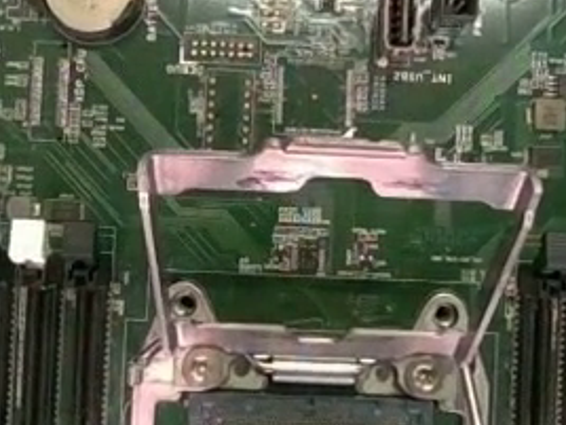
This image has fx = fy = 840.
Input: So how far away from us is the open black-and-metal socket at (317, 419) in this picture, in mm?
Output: 174 millimeters
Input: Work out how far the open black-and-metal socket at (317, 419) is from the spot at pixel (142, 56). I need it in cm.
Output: 8.6 centimeters
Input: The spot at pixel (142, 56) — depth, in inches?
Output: 7.1 inches
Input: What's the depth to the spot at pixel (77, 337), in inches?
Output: 7.0 inches
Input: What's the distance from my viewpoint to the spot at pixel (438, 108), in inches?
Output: 7.2 inches
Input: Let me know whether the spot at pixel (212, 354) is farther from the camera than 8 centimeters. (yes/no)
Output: yes
